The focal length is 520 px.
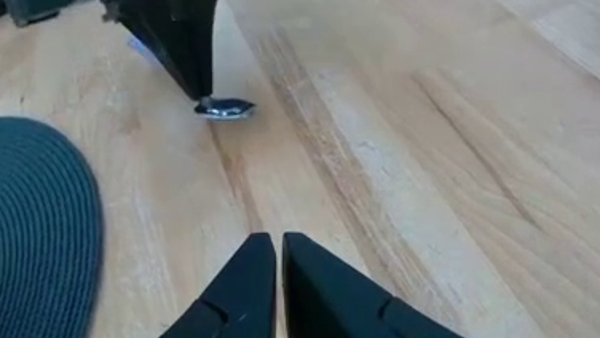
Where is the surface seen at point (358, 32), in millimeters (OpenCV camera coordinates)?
(36, -87, 335)

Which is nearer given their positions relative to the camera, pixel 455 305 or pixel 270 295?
pixel 270 295

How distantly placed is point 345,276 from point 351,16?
28.9 centimetres

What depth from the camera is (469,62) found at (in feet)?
0.963

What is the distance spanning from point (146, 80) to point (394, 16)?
0.598 ft

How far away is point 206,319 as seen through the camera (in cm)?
6.8

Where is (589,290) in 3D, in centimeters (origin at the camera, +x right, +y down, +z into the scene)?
(10.6, 4.5, 21.0)

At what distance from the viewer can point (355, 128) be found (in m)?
0.290

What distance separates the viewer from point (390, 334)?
66 millimetres

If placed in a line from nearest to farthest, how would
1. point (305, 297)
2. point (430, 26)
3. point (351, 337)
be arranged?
point (351, 337) < point (305, 297) < point (430, 26)

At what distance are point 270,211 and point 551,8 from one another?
0.188 m

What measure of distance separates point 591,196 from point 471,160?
0.050 metres

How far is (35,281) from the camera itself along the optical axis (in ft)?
0.947

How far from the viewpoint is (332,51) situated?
33.2 cm

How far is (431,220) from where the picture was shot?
245 millimetres

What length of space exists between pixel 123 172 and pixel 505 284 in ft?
0.742

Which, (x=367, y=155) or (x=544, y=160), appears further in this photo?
(x=367, y=155)

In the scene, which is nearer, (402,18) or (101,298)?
(101,298)

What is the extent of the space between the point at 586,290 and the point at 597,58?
12.2 centimetres

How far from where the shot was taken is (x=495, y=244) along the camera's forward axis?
0.230 m

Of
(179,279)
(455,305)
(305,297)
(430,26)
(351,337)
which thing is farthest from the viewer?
(430,26)

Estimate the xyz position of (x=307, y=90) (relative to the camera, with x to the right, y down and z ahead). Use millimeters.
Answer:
(3, -48, 319)

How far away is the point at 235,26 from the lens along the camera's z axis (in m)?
0.383
